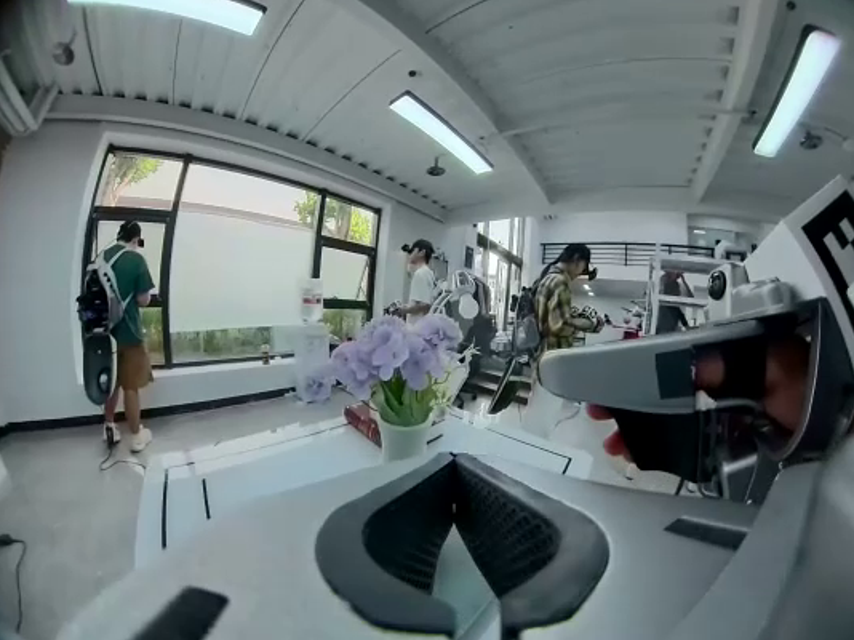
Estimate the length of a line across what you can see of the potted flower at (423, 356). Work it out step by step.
Actual span ≈ 11.9 cm
Opposite edges: (372, 406), (456, 325)
Span in pixels = √((456 − 372)² + (406 − 325)²) = 117 px
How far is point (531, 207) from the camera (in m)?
3.22
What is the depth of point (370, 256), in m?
3.42
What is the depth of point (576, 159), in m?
2.16
